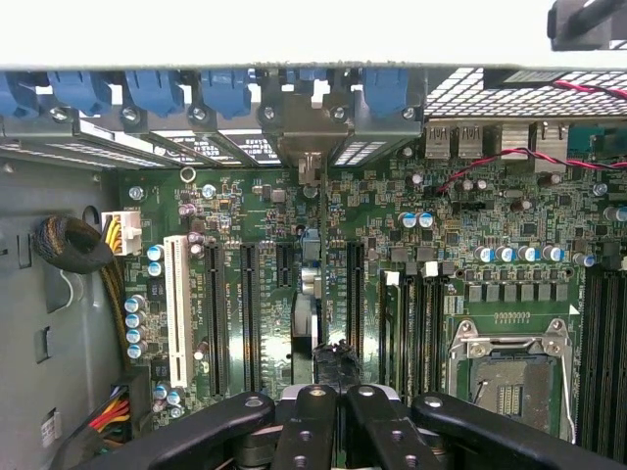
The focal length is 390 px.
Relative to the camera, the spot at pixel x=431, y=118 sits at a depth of 19 centimeters.
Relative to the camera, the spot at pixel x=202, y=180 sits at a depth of 22 centimeters.
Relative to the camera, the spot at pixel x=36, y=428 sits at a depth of 16 centimeters.
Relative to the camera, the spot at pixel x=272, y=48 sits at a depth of 7 centimeters.
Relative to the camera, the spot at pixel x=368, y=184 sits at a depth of 22 centimeters.
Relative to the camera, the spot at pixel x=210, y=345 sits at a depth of 23 centimeters.
